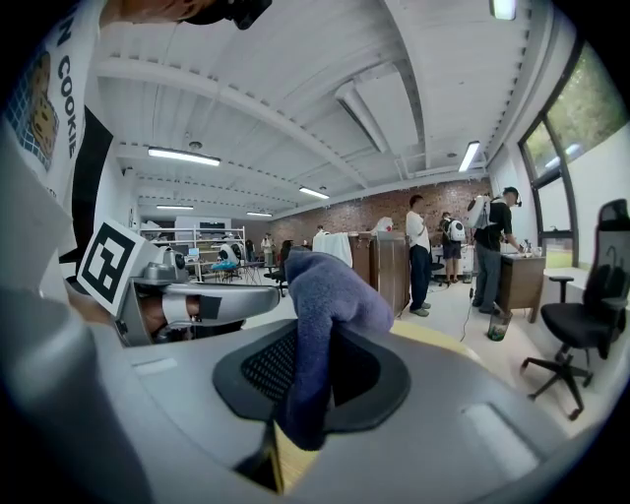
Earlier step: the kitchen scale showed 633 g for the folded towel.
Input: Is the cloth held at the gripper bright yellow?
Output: No, the cloth at the gripper is a bluish purple.
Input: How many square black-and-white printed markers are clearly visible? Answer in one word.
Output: One
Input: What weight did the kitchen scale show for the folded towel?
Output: The kitchen scale showed 633 g for the folded towel.
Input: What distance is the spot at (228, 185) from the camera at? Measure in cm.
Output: 369 cm, roughly.
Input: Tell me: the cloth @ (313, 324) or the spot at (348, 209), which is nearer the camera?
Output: Closer: the cloth @ (313, 324)
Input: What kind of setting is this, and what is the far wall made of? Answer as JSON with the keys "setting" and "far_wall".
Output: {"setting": "indoor workspace", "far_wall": "brick"}
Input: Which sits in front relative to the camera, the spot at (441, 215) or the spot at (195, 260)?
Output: Looks like the spot at (441, 215).
